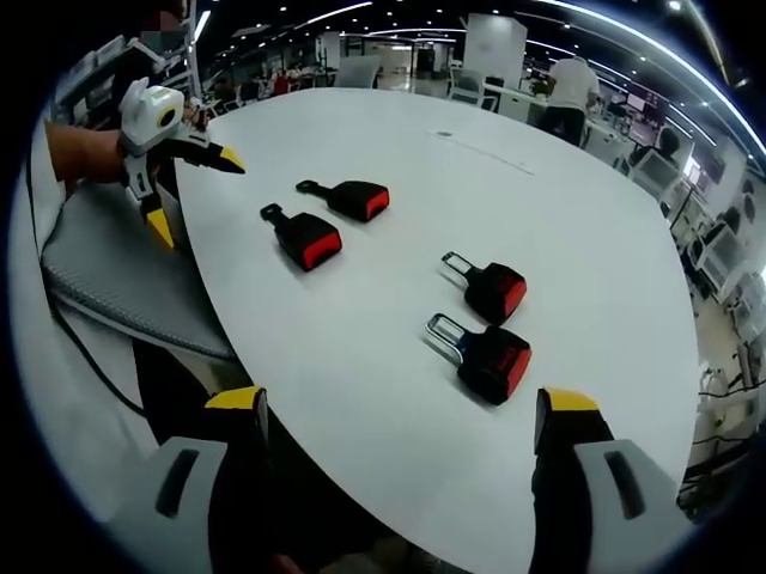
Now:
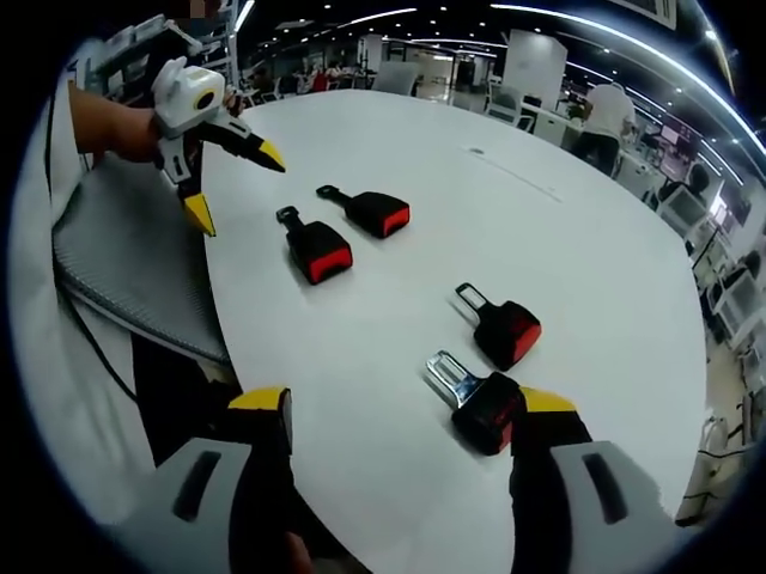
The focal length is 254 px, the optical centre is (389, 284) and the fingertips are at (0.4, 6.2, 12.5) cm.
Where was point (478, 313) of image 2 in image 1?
[465, 277]
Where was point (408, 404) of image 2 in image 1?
[413, 366]
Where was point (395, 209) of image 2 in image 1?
[375, 194]
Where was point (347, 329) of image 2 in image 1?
[346, 306]
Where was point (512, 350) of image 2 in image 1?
[503, 305]
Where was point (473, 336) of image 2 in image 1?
[464, 298]
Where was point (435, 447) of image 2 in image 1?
[444, 403]
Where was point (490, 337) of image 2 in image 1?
[479, 298]
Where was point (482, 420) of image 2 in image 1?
[485, 370]
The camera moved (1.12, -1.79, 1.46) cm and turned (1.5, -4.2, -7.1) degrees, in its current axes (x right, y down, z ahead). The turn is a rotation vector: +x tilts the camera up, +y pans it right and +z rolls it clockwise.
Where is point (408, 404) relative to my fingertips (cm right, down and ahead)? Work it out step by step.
Same point in image 1: (413, 366)
Lens distortion: too large to triangulate
Estimated depth ≈ 18.1 cm
Right of the camera ≈ 1.5 cm
Down from the camera ≈ 9.3 cm
Offset = (right, down, depth) - fingertips = (1.5, 9.3, 18.1) - (0.4, 6.2, 12.5) = (1.1, 3.1, 5.6) cm
Would closing now pinch that exact spot? no
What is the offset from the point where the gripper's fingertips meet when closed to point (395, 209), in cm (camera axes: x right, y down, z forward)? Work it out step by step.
Same point in image 1: (375, 194)
Lens distortion: small
Without the rotation = (375, 194) rotated by (-1.5, 4.2, 7.1) degrees = (404, 202)
Shift in x = 404 - 395 = 9 px, too small to triangulate
Estimated depth ≈ 30.3 cm
Right of the camera ≈ 0.8 cm
Down from the camera ≈ -9.2 cm
Offset = (right, down, depth) - fingertips = (0.8, -9.2, 30.3) - (0.4, 6.2, 12.5) = (0.4, -15.4, 17.8) cm
Would closing now pinch that exact spot? no
